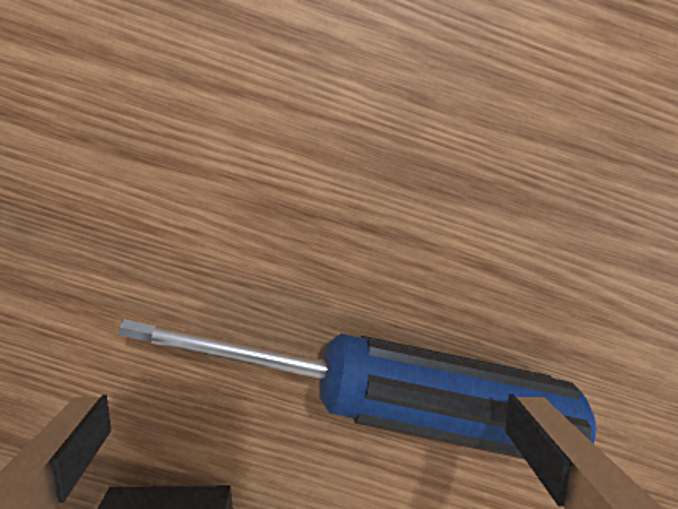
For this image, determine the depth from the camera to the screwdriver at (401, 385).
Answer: Estimated at 4.4 inches.
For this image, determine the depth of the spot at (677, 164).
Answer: Estimated at 4.8 inches.
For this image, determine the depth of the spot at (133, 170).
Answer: Estimated at 4.2 inches.
